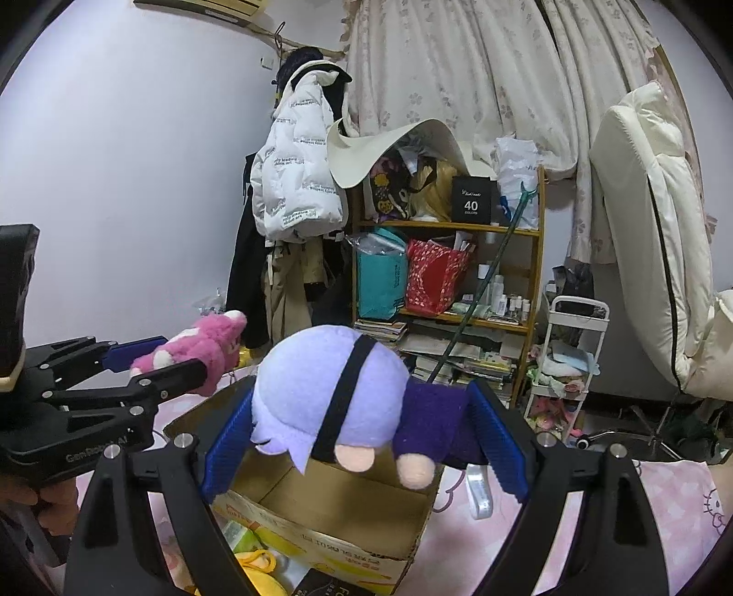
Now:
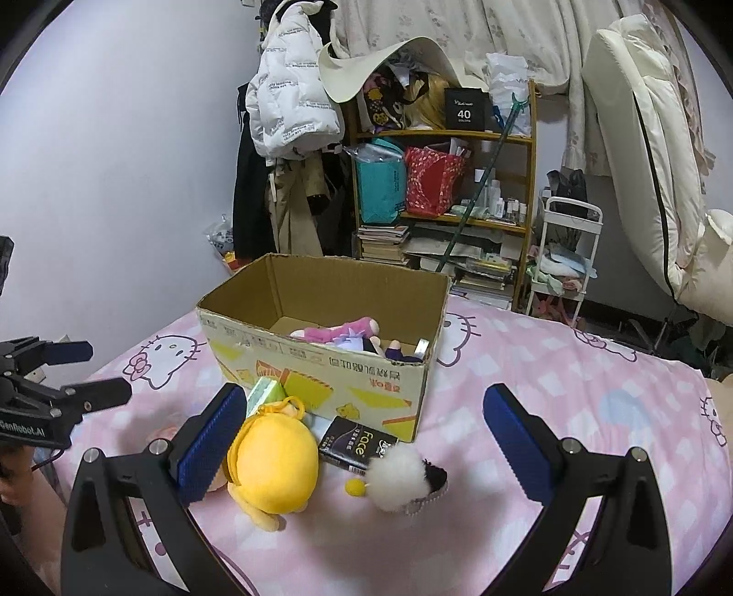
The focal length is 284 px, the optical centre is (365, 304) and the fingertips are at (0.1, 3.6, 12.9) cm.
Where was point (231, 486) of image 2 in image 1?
out of view
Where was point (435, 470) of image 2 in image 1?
out of view
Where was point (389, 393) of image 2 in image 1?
[367, 569]
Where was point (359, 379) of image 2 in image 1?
[334, 555]
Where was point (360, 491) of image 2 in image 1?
out of view
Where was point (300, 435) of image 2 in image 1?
[270, 588]
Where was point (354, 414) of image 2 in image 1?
[329, 570]
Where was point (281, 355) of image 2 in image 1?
[251, 513]
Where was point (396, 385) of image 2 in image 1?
[374, 566]
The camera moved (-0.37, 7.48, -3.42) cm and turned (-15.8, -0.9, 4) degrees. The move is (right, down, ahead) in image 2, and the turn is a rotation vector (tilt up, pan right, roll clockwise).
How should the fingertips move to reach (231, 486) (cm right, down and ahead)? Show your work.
Same point in image 1: out of view, so can't triangulate
Estimated depth: about 17.0 cm
Right of the camera: about -10.5 cm
Down from the camera: about 14.3 cm
Offset = (right, down, depth) - fingertips = (-10.5, 14.3, 17.0) - (0.1, 3.6, 12.9) = (-10.6, 10.7, 4.1) cm
Would closing now pinch that exact spot? no
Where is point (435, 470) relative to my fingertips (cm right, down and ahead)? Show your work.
Same point in image 1: out of view, so can't triangulate
Estimated depth: about 19.7 cm
Right of the camera: about 5.7 cm
Down from the camera: about 13.5 cm
Offset = (right, down, depth) - fingertips = (5.7, 13.5, 19.7) - (0.1, 3.6, 12.9) = (5.6, 9.9, 6.8) cm
Would closing now pinch that exact spot? no
